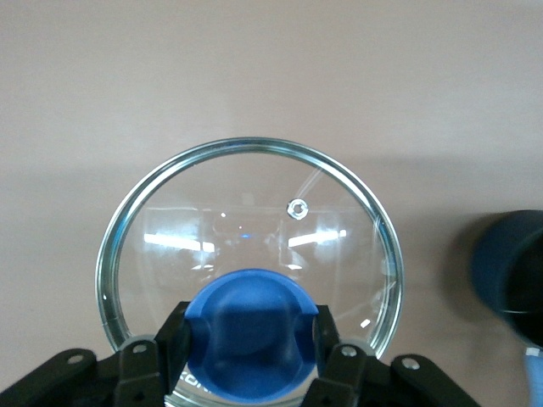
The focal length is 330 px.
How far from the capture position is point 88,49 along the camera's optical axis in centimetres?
44.4

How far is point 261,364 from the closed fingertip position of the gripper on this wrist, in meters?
0.026

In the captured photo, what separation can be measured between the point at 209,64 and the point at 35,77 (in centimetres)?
24.6

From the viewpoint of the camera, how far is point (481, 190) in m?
0.450

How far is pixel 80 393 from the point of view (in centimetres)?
10.0

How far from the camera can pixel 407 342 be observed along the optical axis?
0.490 metres

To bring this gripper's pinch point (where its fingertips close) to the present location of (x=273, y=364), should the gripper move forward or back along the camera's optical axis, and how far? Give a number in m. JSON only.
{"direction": "back", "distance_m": 0.026}

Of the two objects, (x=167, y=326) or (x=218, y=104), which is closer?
(x=167, y=326)

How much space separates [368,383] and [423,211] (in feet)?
1.315

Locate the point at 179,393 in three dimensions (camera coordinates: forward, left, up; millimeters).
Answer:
(189, 55, -108)

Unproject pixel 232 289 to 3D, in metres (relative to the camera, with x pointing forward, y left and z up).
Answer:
(0.136, 0.017, -0.034)

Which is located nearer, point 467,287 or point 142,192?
point 142,192

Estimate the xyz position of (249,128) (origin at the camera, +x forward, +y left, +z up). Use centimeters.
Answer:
(45.2, 3.5, 10.8)

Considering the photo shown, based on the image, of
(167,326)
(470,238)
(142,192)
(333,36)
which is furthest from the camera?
(470,238)

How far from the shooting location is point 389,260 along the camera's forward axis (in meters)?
0.183

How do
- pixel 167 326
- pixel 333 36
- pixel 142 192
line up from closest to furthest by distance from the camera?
1. pixel 167 326
2. pixel 142 192
3. pixel 333 36

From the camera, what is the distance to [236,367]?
13.8 cm

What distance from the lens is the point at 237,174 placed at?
429mm

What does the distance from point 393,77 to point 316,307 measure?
0.390 meters

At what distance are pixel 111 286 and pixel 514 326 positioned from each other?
45.2 centimetres

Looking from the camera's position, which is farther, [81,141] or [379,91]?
[81,141]

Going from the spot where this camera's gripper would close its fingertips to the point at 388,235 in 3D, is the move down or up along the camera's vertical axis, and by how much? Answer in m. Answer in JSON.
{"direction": "up", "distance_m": 0.047}

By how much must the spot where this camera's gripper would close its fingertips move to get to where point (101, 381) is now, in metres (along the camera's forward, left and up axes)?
(-0.060, 0.045, 0.007)

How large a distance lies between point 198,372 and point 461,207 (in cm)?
43.8

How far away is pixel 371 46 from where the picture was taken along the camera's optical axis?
0.428 meters

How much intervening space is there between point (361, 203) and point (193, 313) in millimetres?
106

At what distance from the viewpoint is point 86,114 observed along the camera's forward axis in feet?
1.503
